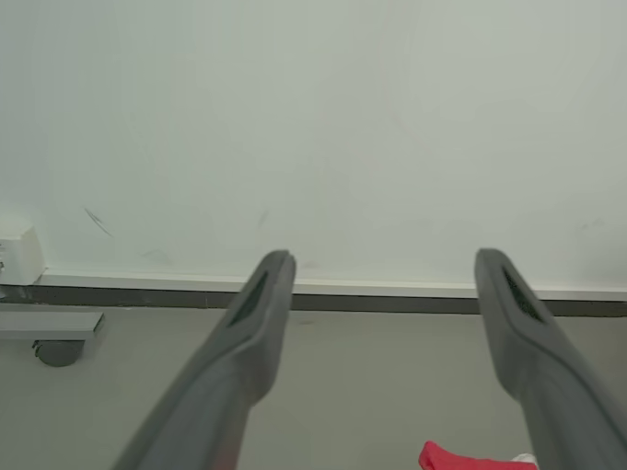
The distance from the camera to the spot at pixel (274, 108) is 66.4 centimetres.
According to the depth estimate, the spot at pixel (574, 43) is 59.1 centimetres from the camera.
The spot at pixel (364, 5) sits 58.6 centimetres from the camera.
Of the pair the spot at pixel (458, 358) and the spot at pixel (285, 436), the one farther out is the spot at pixel (458, 358).
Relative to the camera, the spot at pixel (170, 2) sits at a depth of 60.0 centimetres.
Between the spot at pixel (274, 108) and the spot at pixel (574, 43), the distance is 44.3 centimetres.
